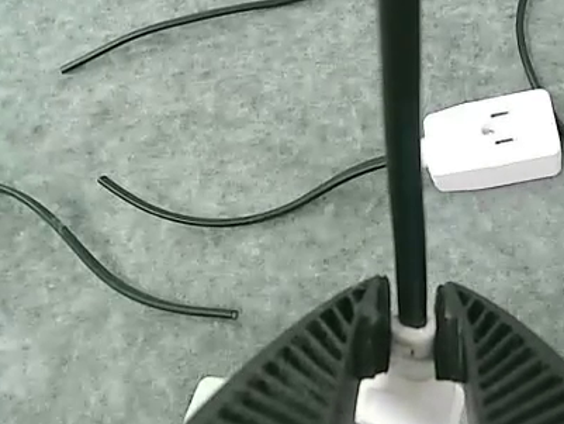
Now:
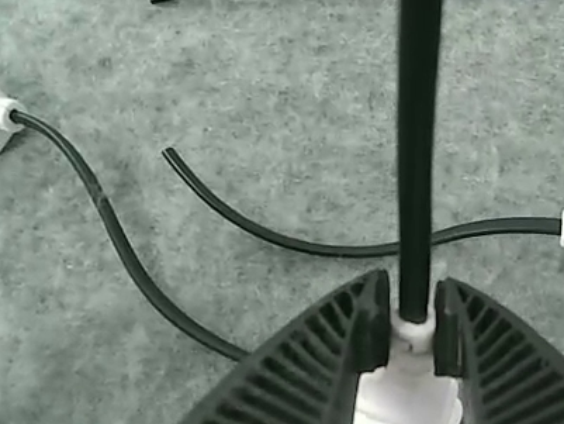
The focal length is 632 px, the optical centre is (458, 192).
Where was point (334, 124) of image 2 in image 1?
[229, 128]
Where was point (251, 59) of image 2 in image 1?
[153, 96]
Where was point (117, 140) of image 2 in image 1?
[62, 185]
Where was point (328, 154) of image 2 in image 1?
[229, 151]
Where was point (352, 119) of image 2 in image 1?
[242, 120]
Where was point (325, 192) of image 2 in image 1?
[233, 179]
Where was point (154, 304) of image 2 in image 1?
[122, 293]
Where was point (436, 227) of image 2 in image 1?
[323, 182]
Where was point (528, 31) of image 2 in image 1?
[365, 17]
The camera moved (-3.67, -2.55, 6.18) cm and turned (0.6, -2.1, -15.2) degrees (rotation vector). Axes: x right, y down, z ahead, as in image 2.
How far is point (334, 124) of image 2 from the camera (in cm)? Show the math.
Same point in image 1: (229, 128)
Lens distortion: small
With the camera's turn undone = (229, 128) rotated by (-0.6, 2.1, 15.2) degrees = (278, 81)
Parallax in x = 278 - 334 = -56 px
Pixels from centre = 278 - 458 = -180 px
Depth = (focal length × move right - pixels from centre × move ahead) / parallax = (632 × (-3.67) - (-180) × 6.18) / (-56) = (-2319.44 - (-1112.4)) / (-56) = -1207.04 / (-56) = 21.6 cm
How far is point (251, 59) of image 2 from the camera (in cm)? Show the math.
Same point in image 1: (153, 96)
Lens distortion: small
With the camera's turn undone = (153, 96) rotated by (-0.6, 2.1, 15.2) degrees = (215, 32)
Parallax in x = 215 - 251 = -36 px
Pixels from centre = 215 - 458 = -243 px
Depth = (focal length × move right - pixels from centre × move ahead) / parallax = (632 × (-3.67) - (-243) × 6.18) / (-36) = (-2319.44 - (-1501.74)) / (-36) = -817.7 / (-36) = 22.7 cm
